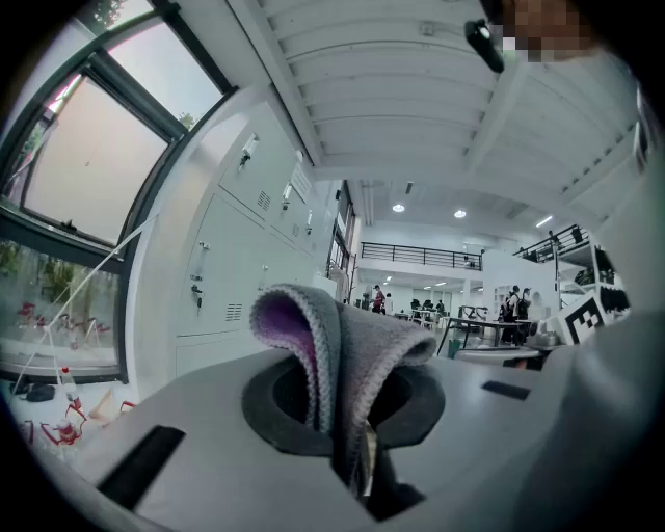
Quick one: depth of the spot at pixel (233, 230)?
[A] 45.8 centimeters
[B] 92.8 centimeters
[A] 45.8 centimeters
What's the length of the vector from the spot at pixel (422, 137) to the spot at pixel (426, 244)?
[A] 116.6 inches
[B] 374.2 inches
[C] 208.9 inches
[C] 208.9 inches
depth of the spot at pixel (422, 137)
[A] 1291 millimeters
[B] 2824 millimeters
[A] 1291 millimeters
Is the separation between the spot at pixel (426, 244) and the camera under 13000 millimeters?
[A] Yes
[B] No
[A] Yes
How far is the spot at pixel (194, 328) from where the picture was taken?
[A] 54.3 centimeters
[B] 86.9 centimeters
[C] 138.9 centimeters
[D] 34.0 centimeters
[D] 34.0 centimeters
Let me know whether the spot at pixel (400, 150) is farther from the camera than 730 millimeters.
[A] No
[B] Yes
[B] Yes
